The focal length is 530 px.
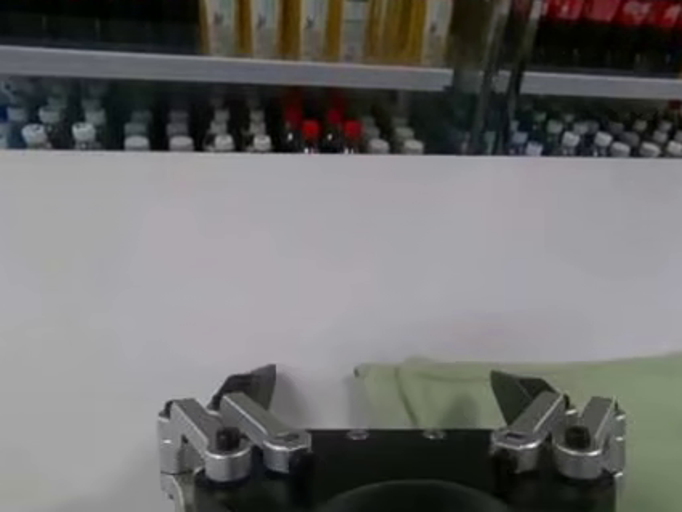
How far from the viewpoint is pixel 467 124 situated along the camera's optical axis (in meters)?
0.93

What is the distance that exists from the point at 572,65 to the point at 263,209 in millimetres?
901

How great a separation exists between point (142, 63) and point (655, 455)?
2.727 ft

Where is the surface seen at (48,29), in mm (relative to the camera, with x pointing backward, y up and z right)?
(-789, 336, -434)

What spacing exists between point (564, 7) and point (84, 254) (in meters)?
0.95

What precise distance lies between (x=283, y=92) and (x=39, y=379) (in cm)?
89.8

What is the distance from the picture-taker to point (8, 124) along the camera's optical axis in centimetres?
92.9

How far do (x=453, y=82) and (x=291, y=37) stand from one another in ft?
0.97

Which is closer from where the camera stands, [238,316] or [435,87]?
[238,316]

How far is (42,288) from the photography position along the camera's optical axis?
0.854 ft

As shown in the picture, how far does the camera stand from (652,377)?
0.25 m

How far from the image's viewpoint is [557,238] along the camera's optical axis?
0.35 metres

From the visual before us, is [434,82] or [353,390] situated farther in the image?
[434,82]

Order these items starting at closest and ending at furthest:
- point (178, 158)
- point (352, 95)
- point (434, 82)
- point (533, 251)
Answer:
point (533, 251), point (178, 158), point (434, 82), point (352, 95)

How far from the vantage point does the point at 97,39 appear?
2.655 ft

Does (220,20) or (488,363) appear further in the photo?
(220,20)

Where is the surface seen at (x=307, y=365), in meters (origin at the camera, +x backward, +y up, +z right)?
(-0.238, -0.049, -0.015)

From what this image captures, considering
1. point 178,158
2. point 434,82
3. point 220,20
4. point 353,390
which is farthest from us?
point 434,82

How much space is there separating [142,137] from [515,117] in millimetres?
802

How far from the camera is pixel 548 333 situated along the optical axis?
0.896ft

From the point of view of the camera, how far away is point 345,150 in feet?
3.19

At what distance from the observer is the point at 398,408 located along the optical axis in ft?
0.73

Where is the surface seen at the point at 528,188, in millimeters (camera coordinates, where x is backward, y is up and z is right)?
(-409, 53, 147)
